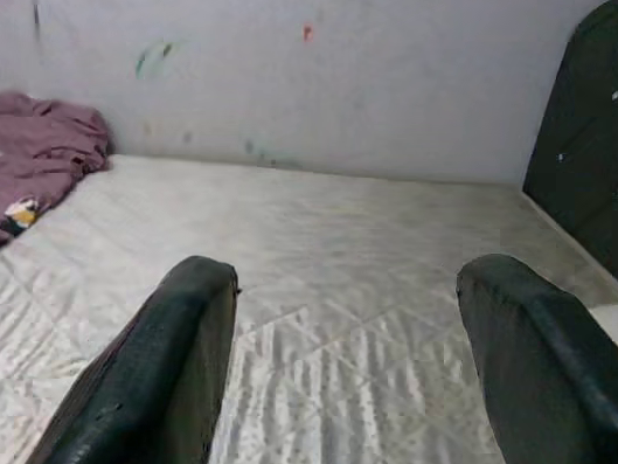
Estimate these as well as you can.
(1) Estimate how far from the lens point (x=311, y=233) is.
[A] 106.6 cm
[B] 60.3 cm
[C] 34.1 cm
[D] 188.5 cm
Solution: A
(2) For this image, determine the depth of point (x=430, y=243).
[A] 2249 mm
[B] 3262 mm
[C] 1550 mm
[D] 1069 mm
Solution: D
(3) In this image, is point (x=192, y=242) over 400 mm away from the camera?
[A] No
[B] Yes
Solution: B
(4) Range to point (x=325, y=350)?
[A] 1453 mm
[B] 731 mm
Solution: B
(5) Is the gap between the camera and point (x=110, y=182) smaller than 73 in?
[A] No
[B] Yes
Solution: B
